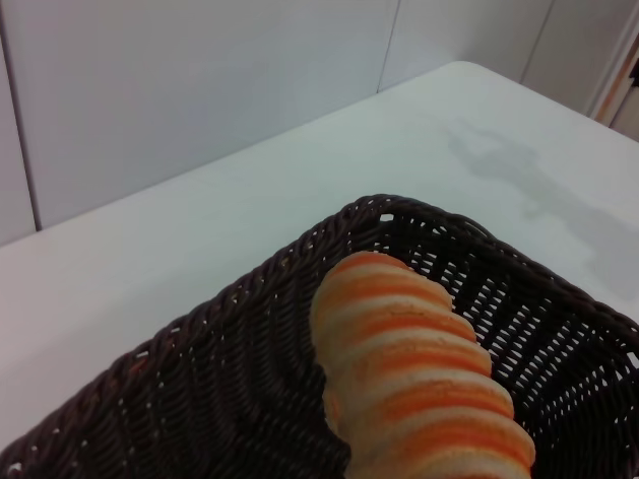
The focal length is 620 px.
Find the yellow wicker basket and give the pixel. Not found.
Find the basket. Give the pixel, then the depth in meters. x=197, y=393, 0.368 metres
